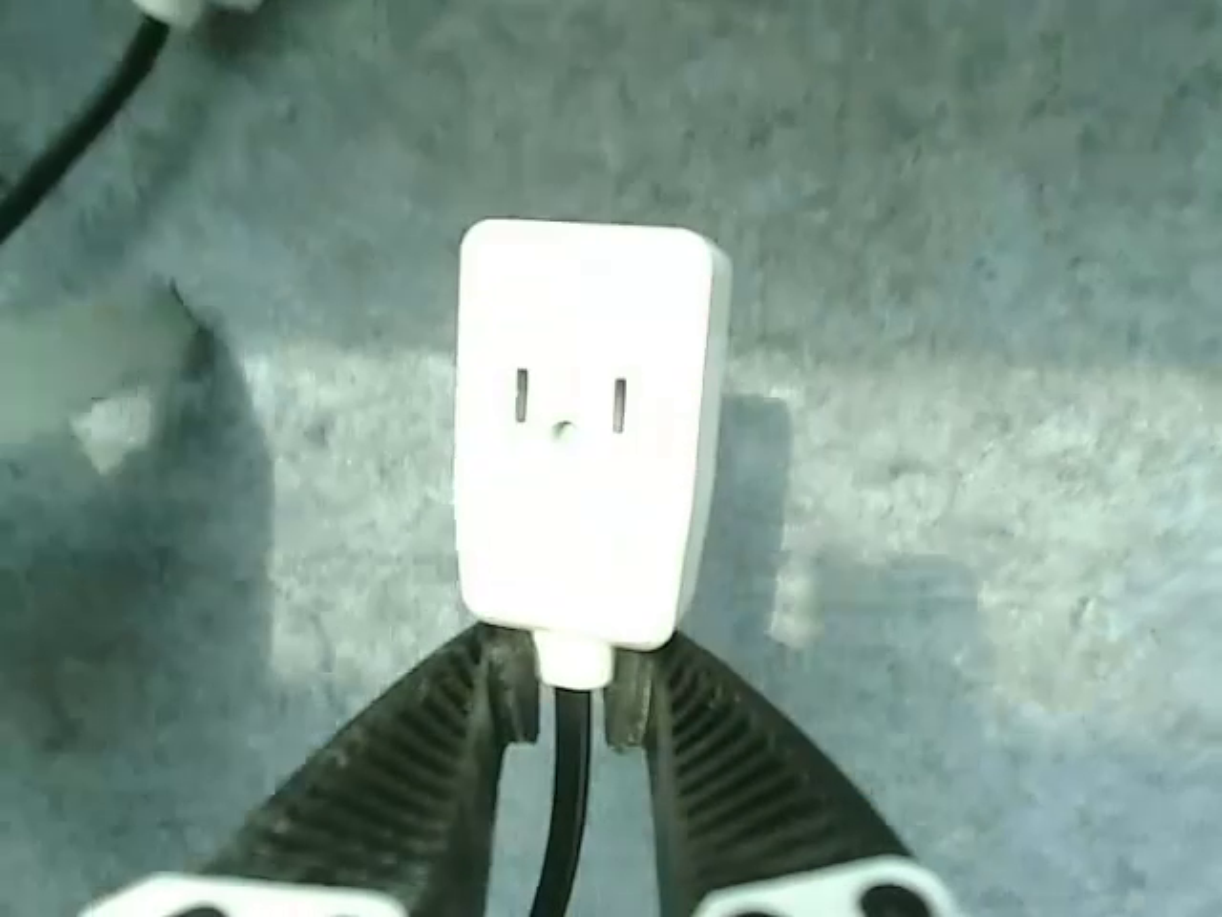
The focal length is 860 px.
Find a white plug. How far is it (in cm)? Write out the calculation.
Pixel: (592, 325)
Endpoints: (574, 688), (598, 227)
Size in the image = √((598 − 574)² + (688 − 227)²) = 462 px
Real size ≈ 5.9 cm
Depth = focal length × real size ÷ size in the image = 860 × 5.9 ÷ 462 = 11.0 cm
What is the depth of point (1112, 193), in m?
0.172
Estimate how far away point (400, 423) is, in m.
0.188
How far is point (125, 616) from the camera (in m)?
0.202
